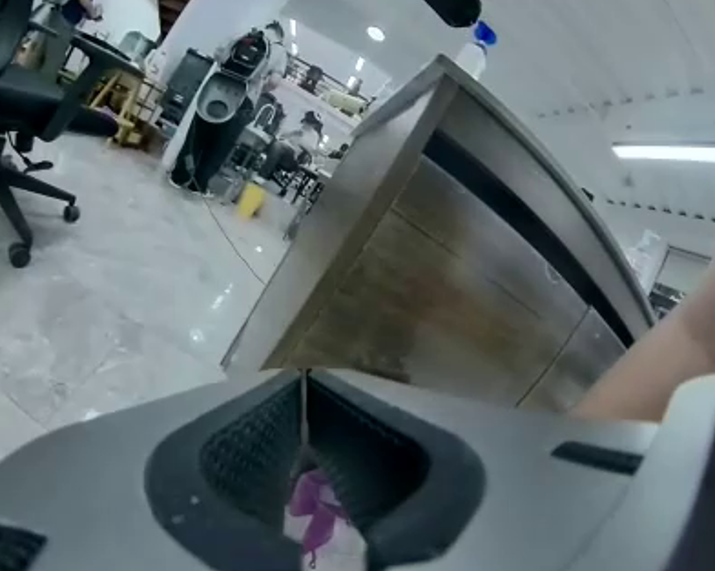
> please estimate depth for point (177, 61)
I need it in mm. No need to be exact.
About 2024 mm.
> Point (172, 219) — depth, in mm? No need to be exact.
1309 mm or so.
> What's the depth of point (223, 356) in this frame, in mm? No need to be exact.
Somewhere near 789 mm.
> Distance between point (177, 61) and point (192, 272) please
I need it in mm. No need to be exact.
Straight line: 2922 mm.
> Seen from the camera, which is farther off, point (150, 141) or point (354, 243)?
That's point (150, 141).
> Which is more close to camera, point (520, 196) or point (192, 272)?
Point (520, 196) is in front.
> Find the distance between point (520, 196) and point (354, 243). I need it in mm. No need to be exact.
Around 193 mm, point to point.
